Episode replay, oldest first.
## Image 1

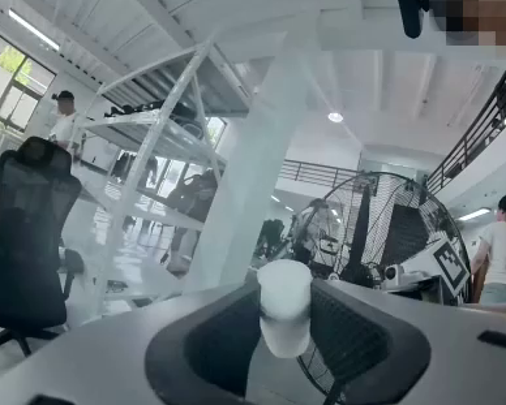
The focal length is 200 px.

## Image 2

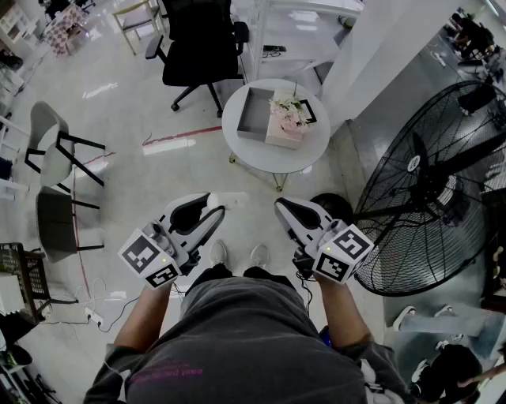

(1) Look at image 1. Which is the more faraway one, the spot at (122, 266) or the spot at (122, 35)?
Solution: the spot at (122, 35)
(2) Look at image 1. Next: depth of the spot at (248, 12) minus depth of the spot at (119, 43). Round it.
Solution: -0.9 m
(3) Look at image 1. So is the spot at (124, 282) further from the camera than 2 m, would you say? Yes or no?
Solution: no
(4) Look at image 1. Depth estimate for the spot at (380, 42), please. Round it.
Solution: 1.0 m
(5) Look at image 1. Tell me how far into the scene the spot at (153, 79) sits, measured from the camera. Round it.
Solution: 1.3 m
